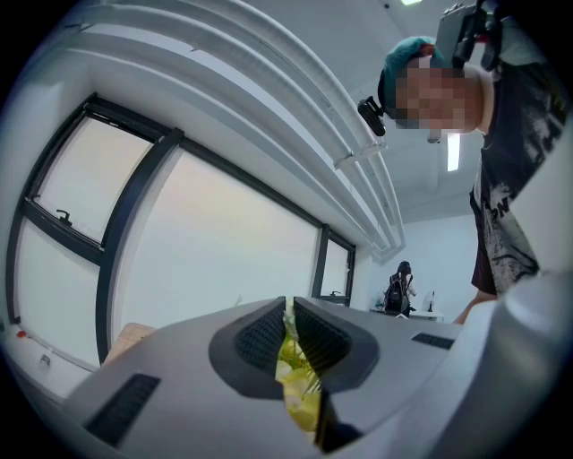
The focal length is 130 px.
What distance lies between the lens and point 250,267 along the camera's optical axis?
0.972m

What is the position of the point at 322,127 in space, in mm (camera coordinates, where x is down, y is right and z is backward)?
(-641, 221, -714)

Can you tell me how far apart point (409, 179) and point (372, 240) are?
164.4 centimetres

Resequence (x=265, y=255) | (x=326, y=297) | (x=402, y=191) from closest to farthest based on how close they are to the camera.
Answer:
(x=265, y=255) → (x=326, y=297) → (x=402, y=191)

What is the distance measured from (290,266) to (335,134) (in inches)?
44.09

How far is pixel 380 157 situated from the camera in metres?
0.808

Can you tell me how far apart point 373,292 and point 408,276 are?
3.199ft

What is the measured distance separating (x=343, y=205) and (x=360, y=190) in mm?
276

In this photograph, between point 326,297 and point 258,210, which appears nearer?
point 258,210

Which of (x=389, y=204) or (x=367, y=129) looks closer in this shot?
(x=367, y=129)

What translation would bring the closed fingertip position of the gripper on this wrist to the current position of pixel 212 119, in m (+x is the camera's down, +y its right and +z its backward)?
(-0.650, -0.412, -0.443)

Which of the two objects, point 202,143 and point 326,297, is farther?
point 326,297

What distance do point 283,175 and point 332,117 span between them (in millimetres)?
1277

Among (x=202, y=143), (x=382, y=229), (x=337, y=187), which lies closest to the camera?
(x=202, y=143)

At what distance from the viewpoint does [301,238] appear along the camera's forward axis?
137.6 cm

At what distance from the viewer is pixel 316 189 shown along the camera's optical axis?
3.545ft

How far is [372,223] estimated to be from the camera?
1745 mm

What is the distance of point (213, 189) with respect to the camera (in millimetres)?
844

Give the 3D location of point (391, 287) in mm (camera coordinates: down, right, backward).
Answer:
(844, 1528, -1602)

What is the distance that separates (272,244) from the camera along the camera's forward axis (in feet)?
3.709

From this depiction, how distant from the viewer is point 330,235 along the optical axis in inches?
65.30

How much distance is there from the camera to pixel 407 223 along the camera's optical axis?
7.940ft

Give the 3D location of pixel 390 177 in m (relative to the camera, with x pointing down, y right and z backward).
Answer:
(-1.076, 2.137, -2.292)

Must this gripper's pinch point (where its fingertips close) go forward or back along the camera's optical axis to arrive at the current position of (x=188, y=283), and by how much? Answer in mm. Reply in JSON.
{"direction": "forward", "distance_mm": 569}

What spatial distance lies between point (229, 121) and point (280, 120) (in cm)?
32.9

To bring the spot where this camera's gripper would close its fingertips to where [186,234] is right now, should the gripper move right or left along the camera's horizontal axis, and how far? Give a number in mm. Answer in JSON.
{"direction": "left", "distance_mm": 623}

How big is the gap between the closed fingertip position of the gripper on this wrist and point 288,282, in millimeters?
1178
